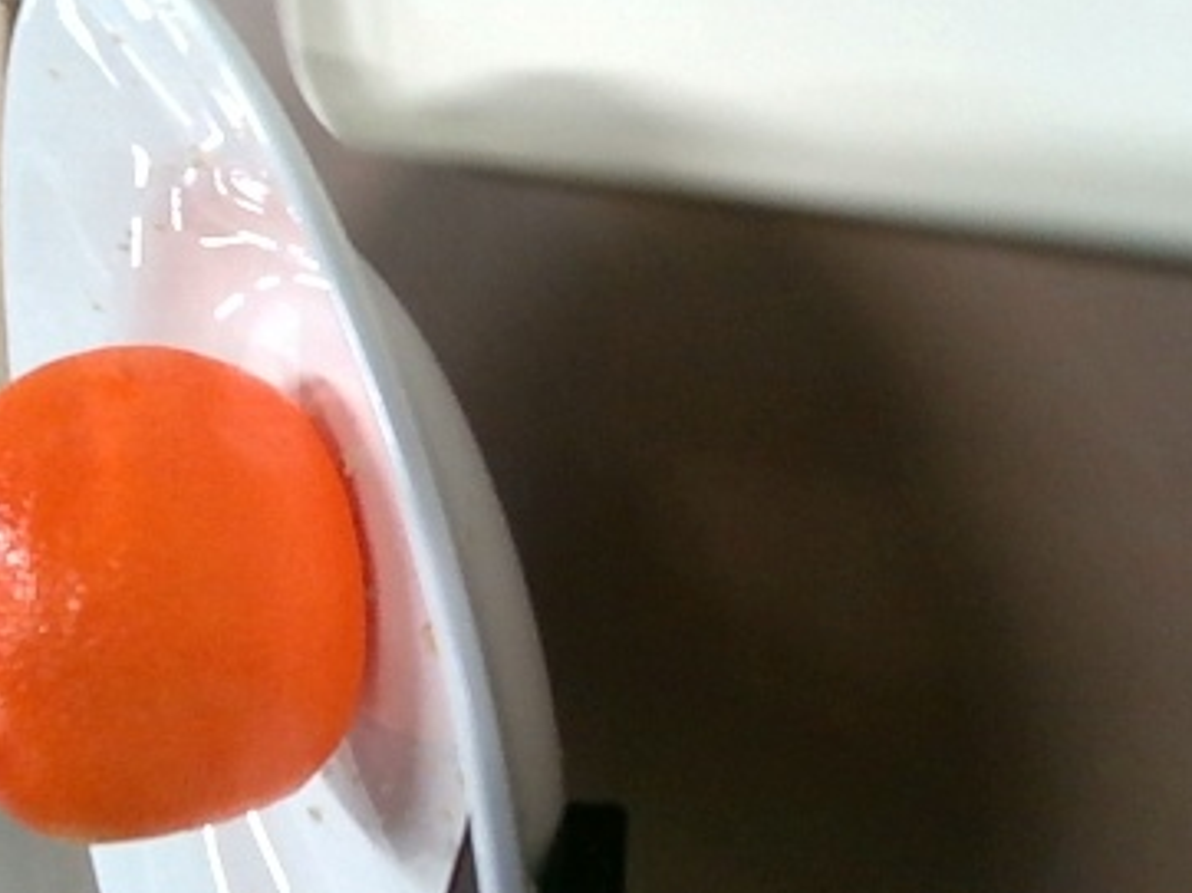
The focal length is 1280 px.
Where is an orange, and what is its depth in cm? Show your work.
Position in the image: (143, 522)
Opposite edges: (100, 349), (197, 820)
Size in the image = sqrt((197 - 100)^2 + (820 - 349)^2) = 481 px
Physical size: about 7.1 cm
Distance from the camera = focal length * physical size / size in the image = 1280 * 7.1 / 481 = 18.9 cm
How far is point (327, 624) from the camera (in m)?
0.189
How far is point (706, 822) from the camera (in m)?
0.188
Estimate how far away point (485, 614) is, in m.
0.130
